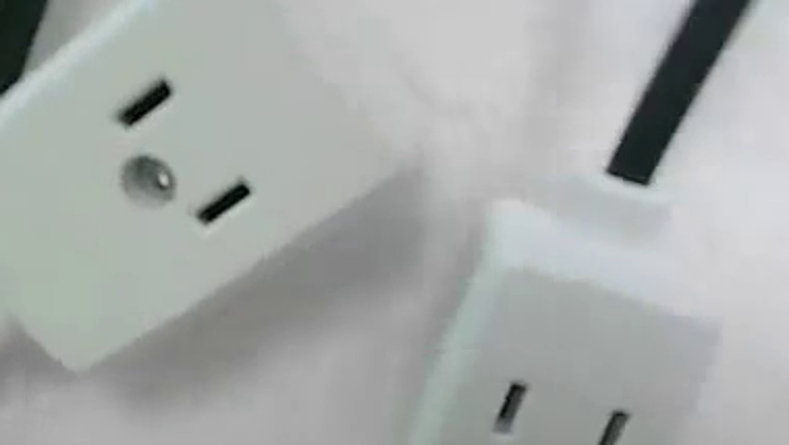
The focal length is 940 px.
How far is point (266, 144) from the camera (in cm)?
9.0
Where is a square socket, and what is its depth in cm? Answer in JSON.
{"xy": [154, 175], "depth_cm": 9.6}
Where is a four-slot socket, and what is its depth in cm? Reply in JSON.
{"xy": [561, 414], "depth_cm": 10.6}
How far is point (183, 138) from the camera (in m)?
0.09
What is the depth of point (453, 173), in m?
0.11
